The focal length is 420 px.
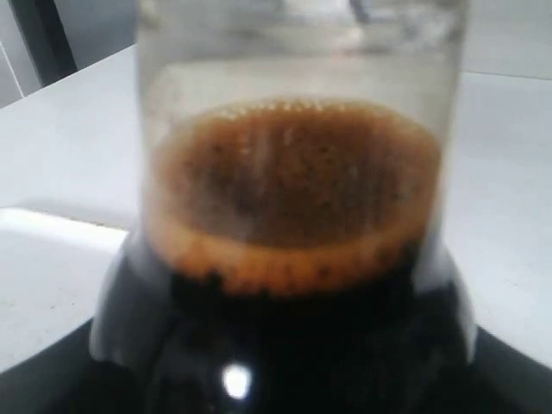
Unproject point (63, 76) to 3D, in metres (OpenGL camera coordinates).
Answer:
(-0.523, 0.276, -1.061)

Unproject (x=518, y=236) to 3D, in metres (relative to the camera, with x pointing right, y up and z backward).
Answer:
(0.170, -0.034, -0.299)

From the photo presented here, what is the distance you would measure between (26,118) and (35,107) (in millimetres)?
33

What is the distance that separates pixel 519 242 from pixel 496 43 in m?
0.46

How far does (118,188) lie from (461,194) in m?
0.30

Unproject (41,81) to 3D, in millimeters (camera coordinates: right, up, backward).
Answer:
(-552, 252, -1018)

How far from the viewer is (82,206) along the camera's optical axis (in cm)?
37.9

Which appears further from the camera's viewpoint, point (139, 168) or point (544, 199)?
point (139, 168)

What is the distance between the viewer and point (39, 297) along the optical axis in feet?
0.95

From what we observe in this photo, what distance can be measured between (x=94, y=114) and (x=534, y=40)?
0.64m

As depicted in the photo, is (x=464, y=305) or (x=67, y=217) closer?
(x=464, y=305)

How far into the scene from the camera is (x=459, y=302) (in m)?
0.26

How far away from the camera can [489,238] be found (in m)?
0.30

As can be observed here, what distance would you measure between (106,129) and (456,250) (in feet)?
1.32

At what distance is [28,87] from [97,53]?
20.8cm

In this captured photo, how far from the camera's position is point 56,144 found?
48.2 centimetres

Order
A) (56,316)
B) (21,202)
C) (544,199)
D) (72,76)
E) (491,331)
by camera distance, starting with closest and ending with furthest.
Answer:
(491,331)
(56,316)
(544,199)
(21,202)
(72,76)

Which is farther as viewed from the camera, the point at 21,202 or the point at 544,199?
the point at 21,202

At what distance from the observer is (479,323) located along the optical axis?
24.2 cm

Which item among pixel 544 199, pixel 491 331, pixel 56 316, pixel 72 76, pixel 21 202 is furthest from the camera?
pixel 72 76

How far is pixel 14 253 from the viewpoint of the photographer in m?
0.33

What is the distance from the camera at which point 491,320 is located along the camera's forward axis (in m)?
0.24

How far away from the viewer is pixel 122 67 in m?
0.69
